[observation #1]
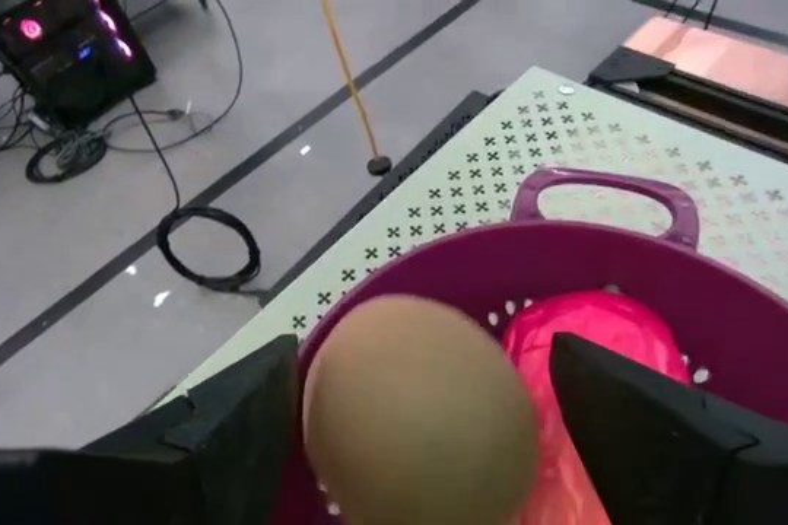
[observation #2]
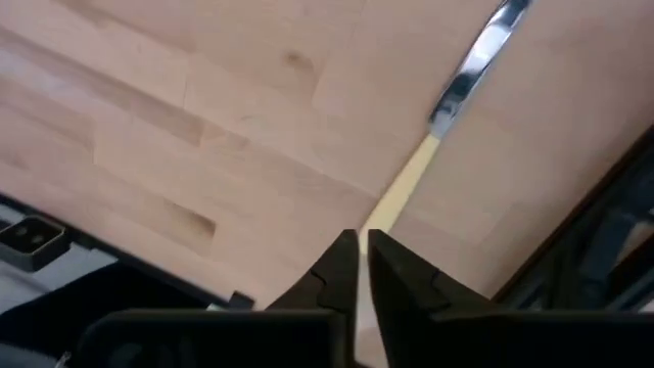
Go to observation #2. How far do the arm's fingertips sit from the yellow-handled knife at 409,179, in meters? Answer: 0.156 metres
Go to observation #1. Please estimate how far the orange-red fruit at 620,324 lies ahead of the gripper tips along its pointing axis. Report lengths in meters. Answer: 0.017 metres
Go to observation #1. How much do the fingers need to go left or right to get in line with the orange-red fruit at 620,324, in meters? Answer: 0.055 metres to the right
